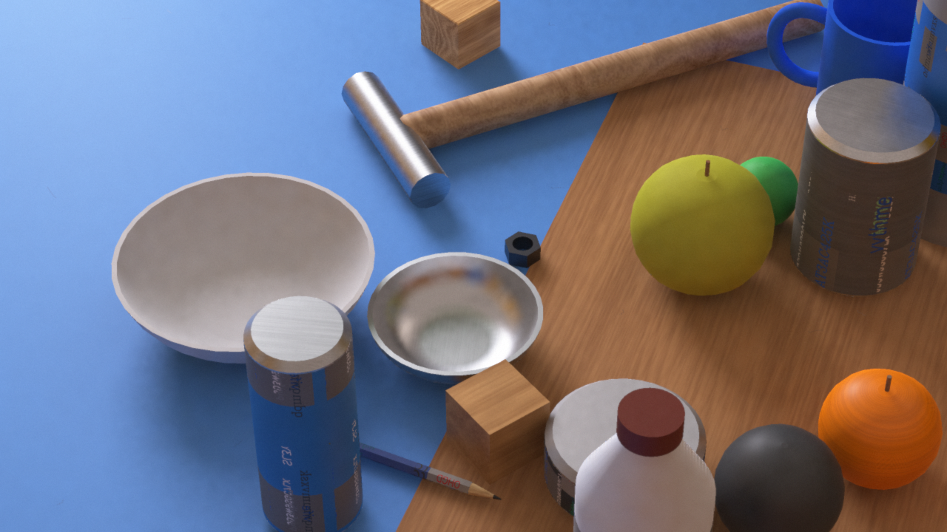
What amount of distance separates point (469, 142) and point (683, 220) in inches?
7.98

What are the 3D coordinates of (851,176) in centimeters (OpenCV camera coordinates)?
(20.9, -5.0, 117.2)

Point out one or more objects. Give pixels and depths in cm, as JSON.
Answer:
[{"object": "bowl", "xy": [454, 315], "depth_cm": 122.1}, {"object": "hammer", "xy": [541, 95], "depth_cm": 134.3}]

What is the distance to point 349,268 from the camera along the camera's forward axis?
1228 mm

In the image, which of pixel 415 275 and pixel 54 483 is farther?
pixel 415 275

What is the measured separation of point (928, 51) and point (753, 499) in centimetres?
29.8

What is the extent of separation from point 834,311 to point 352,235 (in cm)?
28.3

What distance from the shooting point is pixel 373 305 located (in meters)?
1.195

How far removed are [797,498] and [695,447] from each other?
2.83 inches

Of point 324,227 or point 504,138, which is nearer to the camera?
point 324,227

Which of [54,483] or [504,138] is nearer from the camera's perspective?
[54,483]

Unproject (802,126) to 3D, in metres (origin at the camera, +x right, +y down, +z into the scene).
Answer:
(0.209, -0.089, 1.350)

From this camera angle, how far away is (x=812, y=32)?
4.637ft

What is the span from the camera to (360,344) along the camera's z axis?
1.212 metres

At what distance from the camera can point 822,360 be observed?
1.199m

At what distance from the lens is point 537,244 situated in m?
1.256

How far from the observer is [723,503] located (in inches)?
42.20

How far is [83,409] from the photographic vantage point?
1.176 m
